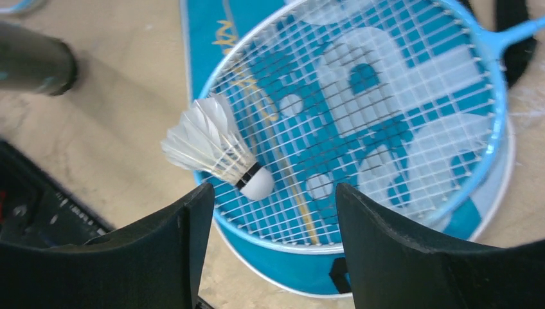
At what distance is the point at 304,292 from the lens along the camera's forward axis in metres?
0.220

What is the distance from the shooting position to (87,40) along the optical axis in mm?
338

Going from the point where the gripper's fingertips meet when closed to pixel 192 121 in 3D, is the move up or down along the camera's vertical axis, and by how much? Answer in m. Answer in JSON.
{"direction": "up", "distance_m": 0.041}

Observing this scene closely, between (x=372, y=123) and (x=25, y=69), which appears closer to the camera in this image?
(x=372, y=123)

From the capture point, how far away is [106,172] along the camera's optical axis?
32.8cm

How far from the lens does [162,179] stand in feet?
0.979

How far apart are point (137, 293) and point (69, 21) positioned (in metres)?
0.417

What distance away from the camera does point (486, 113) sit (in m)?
0.179

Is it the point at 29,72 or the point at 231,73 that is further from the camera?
the point at 29,72

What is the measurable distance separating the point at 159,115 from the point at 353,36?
21.0 centimetres

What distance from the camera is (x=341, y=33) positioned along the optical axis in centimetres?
21.6

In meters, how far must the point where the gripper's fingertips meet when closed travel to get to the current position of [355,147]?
0.089

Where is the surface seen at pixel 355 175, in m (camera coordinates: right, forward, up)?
(0.059, 0.210, -0.012)

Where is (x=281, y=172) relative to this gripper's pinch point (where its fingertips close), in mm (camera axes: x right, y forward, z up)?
(5, 80, 4)

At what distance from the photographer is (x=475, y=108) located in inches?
7.19

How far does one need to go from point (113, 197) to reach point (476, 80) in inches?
14.45

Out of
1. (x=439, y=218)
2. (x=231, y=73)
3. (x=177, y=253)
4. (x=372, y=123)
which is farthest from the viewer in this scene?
(x=231, y=73)

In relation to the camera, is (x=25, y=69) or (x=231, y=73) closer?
(x=231, y=73)

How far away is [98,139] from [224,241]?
20.3 cm

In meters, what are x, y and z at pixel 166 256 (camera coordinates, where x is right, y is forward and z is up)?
(-0.034, 0.085, -0.030)

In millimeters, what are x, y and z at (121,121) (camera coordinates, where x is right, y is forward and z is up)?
(-180, 319, 43)

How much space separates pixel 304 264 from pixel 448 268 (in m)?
0.179

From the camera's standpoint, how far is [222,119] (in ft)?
0.643

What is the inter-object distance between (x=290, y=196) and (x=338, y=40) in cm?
12.8

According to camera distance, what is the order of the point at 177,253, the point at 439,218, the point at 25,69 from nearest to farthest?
the point at 177,253, the point at 439,218, the point at 25,69

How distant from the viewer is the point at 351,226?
117 mm

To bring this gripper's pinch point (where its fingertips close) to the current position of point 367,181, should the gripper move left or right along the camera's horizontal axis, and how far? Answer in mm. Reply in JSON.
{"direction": "right", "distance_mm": 68}
